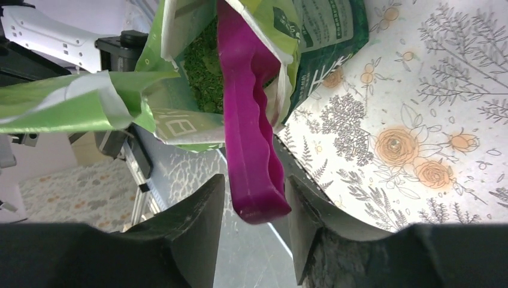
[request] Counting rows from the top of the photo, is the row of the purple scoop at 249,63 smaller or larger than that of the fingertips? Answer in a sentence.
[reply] The row number is smaller for the purple scoop at 249,63.
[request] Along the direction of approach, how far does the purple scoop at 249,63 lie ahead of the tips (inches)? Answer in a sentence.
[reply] In the pointing direction, the distance still to close between the jaws and the purple scoop at 249,63 is 1.8 in.
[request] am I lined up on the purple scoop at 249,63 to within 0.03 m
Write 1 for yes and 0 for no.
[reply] 0
